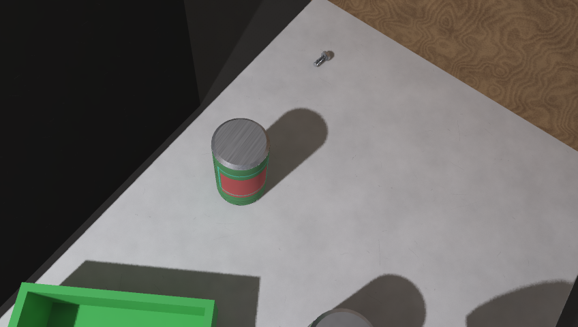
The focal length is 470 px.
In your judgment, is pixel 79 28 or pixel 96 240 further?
pixel 79 28

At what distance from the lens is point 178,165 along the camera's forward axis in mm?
642

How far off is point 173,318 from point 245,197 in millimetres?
166

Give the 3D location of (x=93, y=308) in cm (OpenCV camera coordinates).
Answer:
(-22.8, 17.0, 55.3)

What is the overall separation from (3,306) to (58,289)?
916mm

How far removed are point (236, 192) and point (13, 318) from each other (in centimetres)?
26.5

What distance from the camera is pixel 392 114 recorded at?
706mm

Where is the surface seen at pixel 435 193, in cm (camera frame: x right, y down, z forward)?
(20.4, 4.2, 65.6)

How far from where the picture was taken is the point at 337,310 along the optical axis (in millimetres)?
472

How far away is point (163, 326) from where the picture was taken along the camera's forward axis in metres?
0.55

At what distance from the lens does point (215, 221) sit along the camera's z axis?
61.3 cm

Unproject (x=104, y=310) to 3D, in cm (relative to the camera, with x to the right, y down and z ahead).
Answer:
(-21.6, 17.2, 55.3)

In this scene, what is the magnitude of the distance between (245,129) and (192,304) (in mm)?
197

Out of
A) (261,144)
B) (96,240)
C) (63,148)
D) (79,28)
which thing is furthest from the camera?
(63,148)

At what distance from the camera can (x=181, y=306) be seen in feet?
1.64

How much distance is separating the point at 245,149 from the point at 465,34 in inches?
14.71

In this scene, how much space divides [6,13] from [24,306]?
18.99 inches

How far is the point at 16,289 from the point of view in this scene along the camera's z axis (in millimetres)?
1237

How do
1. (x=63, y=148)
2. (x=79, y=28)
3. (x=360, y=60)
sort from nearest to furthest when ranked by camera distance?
(x=360, y=60)
(x=79, y=28)
(x=63, y=148)

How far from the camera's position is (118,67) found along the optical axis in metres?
1.05

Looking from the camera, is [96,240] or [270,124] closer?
[96,240]

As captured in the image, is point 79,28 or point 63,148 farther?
point 63,148

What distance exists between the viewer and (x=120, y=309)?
1.820 feet
